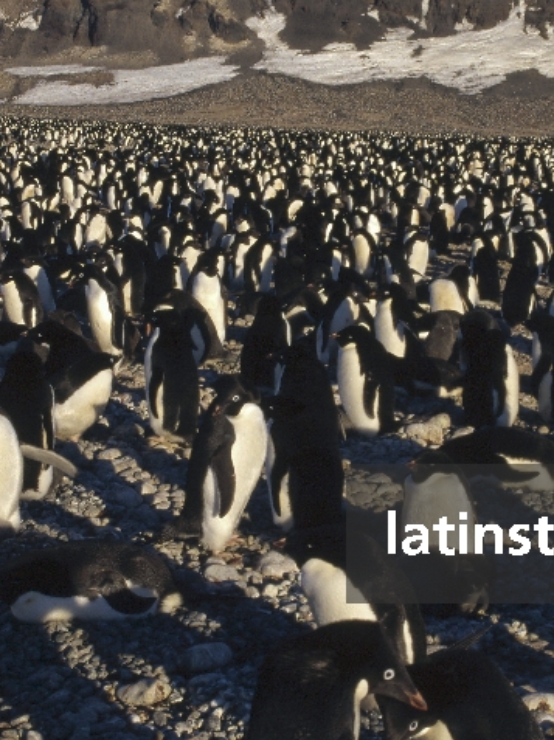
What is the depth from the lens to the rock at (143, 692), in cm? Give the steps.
Edges: (120, 701), (169, 682)
Real size across the line of sight ~ 21.1 cm
Apparent size = sqrt((169 - 120)**2 + (701 - 682)**2) = 53 px
Focal length ~ 1110 px
Depth = focal length * real size / apparent size = 1110 * 21.1 / 53 = 441.9 cm
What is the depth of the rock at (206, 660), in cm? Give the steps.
Edges: (178, 665), (233, 653)
Real size across the line of sight ~ 24.3 cm
Apparent size = sqrt((233 - 178)**2 + (665 - 653)**2) = 56 px
Depth = focal length * real size / apparent size = 1110 * 24.3 / 56 = 481.7 cm
